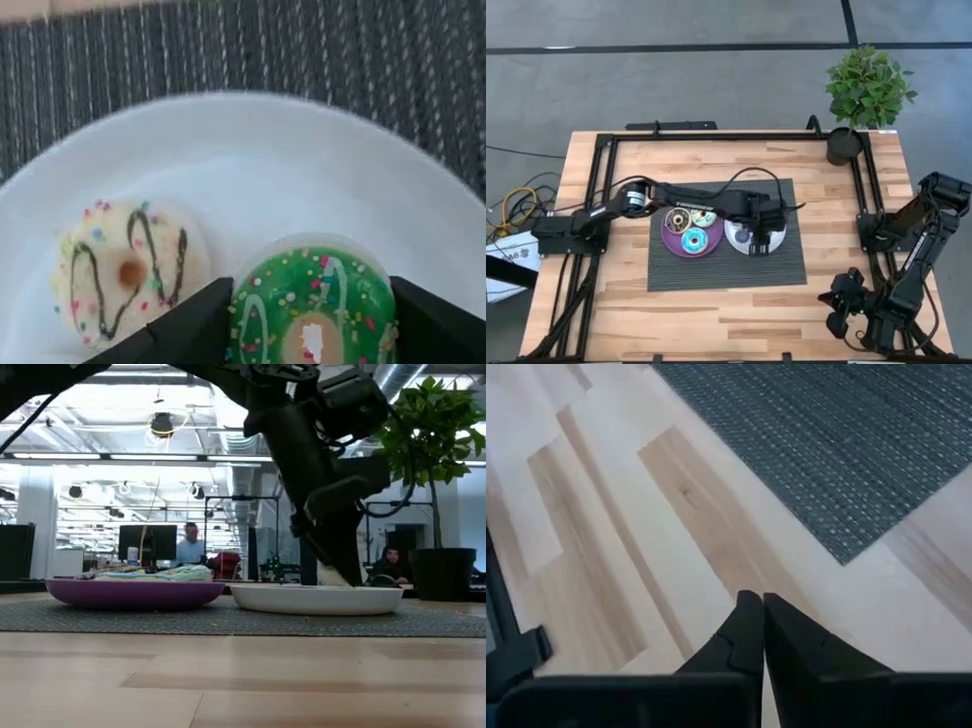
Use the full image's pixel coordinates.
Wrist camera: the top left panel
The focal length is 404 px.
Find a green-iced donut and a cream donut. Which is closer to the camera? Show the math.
Green-iced donut: at (312, 341), depth ≈ 8.7 cm
Cream donut: at (129, 268), depth ≈ 12.1 cm
Compare the depths: 8.7 < 12.1
Answer: green-iced donut
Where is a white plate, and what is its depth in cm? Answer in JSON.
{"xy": [396, 186], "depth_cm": 12.4}
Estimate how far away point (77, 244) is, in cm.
12.2
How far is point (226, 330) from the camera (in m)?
0.092
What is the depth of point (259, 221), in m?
0.137
